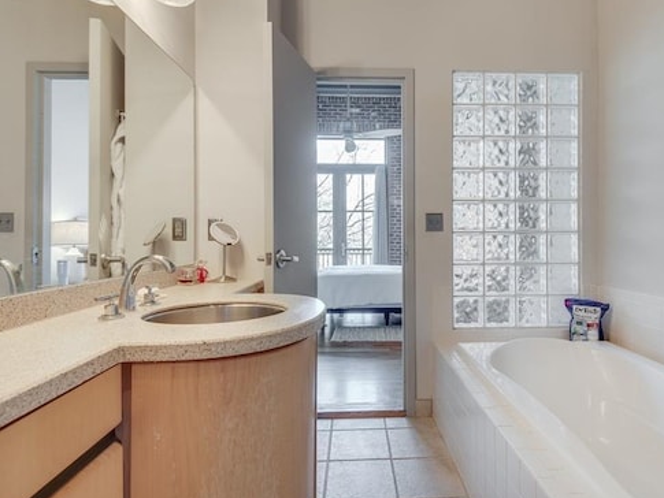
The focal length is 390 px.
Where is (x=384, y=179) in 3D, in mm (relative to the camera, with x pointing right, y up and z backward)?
(851, 1103, -6049)

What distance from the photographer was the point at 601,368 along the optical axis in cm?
185

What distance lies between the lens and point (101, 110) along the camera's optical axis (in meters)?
1.34

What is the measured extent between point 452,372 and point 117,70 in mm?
1866

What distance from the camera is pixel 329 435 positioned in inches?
83.2

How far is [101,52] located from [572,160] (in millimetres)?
2391

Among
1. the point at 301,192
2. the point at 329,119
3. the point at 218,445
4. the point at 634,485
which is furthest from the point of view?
the point at 329,119

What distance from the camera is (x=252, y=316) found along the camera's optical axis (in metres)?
1.41

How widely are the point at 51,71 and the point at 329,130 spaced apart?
191 inches

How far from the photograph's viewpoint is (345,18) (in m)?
2.21

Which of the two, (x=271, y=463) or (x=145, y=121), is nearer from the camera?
(x=271, y=463)

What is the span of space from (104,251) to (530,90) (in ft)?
7.71

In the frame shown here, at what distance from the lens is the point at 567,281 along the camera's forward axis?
7.39 ft

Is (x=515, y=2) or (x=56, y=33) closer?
(x=56, y=33)

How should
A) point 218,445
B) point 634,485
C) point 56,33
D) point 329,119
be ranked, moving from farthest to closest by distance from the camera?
point 329,119 > point 634,485 > point 56,33 > point 218,445

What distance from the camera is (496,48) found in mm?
2176

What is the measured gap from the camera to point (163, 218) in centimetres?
185

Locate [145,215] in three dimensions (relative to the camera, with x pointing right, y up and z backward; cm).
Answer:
(-76, 14, -170)

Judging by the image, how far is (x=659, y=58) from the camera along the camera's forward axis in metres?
1.67

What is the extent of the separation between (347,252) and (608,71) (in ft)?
14.5

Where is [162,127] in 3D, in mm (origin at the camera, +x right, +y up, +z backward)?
(-747, 545, -1805)

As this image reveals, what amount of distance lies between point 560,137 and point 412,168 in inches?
37.0

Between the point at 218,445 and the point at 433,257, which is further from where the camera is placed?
the point at 433,257
